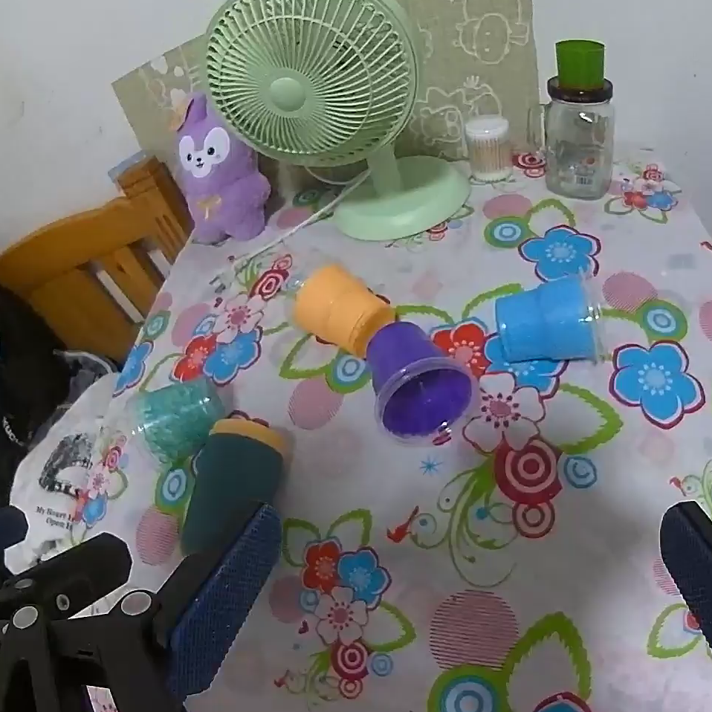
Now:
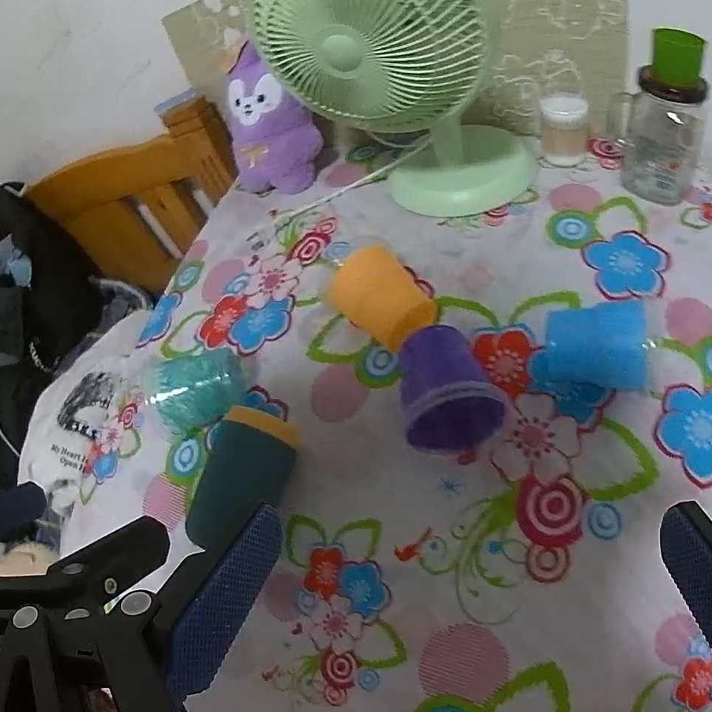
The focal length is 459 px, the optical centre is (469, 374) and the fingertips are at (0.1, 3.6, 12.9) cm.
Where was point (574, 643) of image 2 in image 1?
[575, 590]
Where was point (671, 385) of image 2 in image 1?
[619, 346]
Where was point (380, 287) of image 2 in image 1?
[341, 297]
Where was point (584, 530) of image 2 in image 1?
[563, 483]
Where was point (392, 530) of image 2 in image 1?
[382, 515]
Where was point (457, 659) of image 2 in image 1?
[465, 627]
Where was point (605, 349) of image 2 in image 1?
[552, 323]
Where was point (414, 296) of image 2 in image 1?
[373, 301]
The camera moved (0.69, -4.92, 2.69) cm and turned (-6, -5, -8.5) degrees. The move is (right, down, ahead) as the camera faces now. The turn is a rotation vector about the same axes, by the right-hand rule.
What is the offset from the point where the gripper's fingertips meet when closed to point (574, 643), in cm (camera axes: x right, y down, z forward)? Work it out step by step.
Same point in image 1: (575, 590)
Lens distortion: too large to triangulate
Depth ~ 25.2 cm
Right of the camera ~ 6.7 cm
Down from the camera ~ 17.2 cm
Offset = (right, down, depth) - fingertips = (6.7, 17.2, 25.2) - (0.1, 3.6, 12.9) = (6.6, 13.6, 12.3) cm
Is that point where the fingertips would close? no
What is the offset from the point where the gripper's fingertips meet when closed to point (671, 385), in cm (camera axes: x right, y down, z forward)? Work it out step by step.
Same point in image 1: (619, 346)
Lens distortion: small
Corrected for the turn = (619, 346) rotated by (6, 5, 8.5) degrees = (673, 322)
Disparity in y = 322 - 385 = -63 px
Pixels from centre = 322 - 374 = -52 px
Depth = (focal length * move down - pixels from centre * move ahead) / disparity = (459 * (-4.92) - (-52) * 2.69) / (-63) = (-2258.28 - (-139.88)) / (-63) = -2118.4 / (-63) = 33.6 cm
Right of the camera ~ 15.9 cm
Down from the camera ~ 0.8 cm
Offset = (right, down, depth) - fingertips = (15.9, 0.8, 33.6) - (0.1, 3.6, 12.9) = (15.8, -2.8, 20.7) cm
Is that point where the fingertips would close? no
